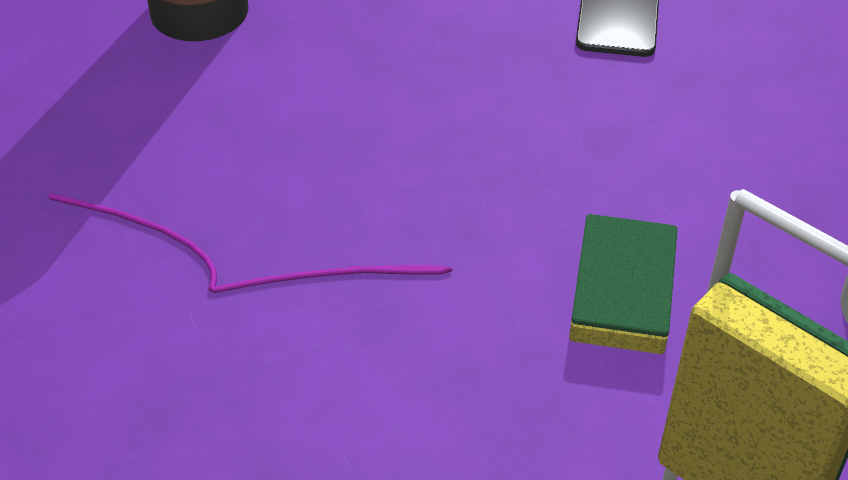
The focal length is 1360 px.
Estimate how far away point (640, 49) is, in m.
1.18
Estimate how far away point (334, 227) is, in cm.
104.7
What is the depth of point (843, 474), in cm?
89.7
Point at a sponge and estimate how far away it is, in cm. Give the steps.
Position in the image: (624, 284)
Opposite edges: (578, 277), (672, 290)
Apparent size = √((672 − 578)² + (290 − 277)²) = 95 px
Physical size ≈ 6.7 cm
Distance from the camera = focal length × physical size ÷ apparent size = 1360 × 6.7 ÷ 95 = 95.9 cm
